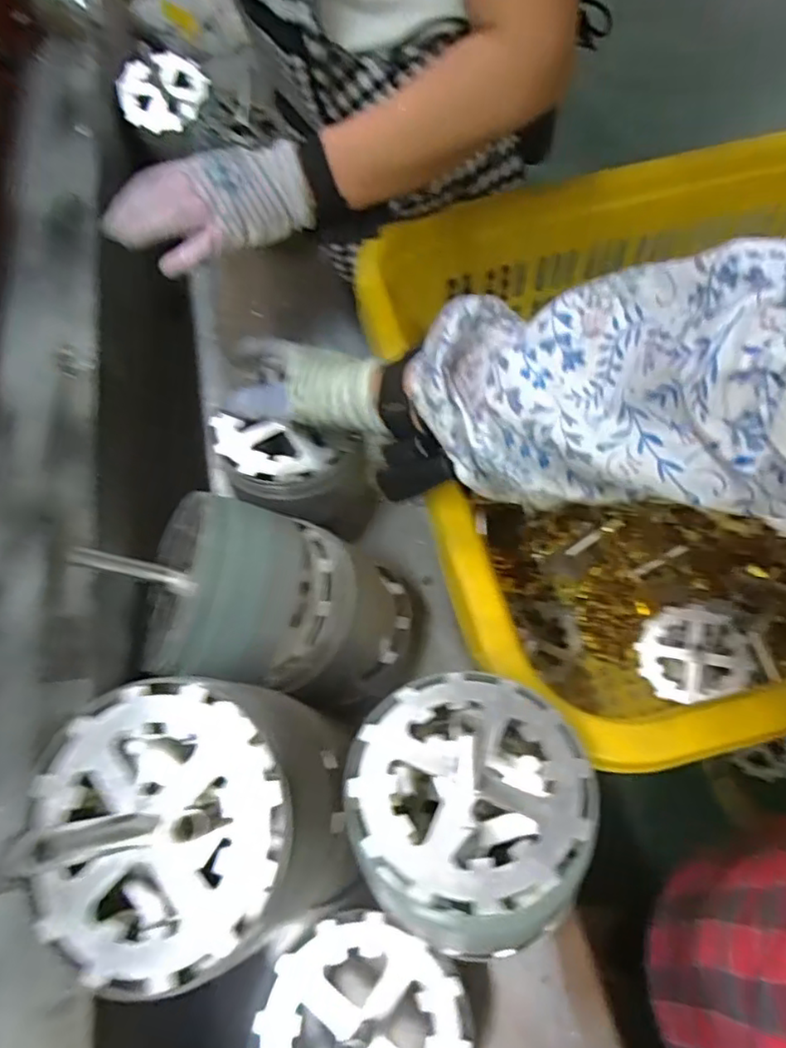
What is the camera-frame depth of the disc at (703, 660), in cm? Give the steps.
Edges: (635, 653), (756, 653)
True size across the line of sight ≈ 14.7 cm
Size in pixels = 756 - 635 = 121 px
Focal length ≈ 620 px
Distance from the camera = focal length × true size / size in pixels = 620 × 14.7 / 121 = 75.3 cm
